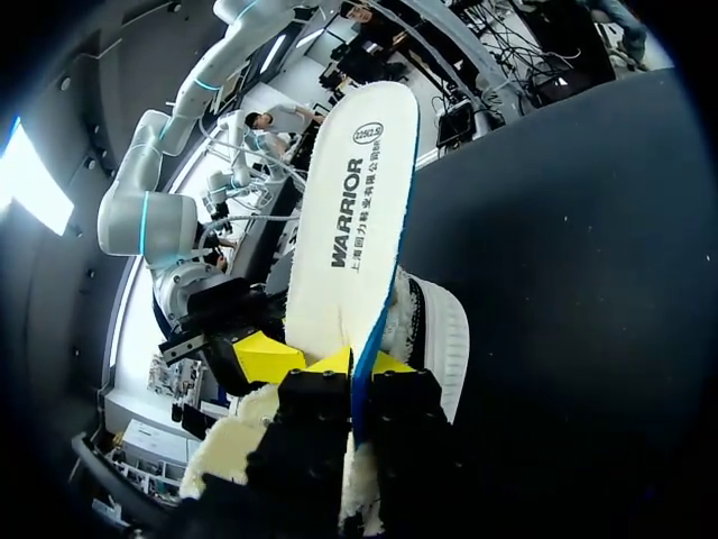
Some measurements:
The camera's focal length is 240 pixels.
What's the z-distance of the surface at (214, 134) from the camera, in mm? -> 3955
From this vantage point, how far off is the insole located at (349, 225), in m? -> 0.105
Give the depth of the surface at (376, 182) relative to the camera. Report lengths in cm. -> 9.6
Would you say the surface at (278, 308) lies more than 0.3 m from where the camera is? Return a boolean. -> false
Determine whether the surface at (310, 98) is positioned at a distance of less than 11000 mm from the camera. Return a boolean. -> true
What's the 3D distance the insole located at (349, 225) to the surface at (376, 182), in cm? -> 2.3
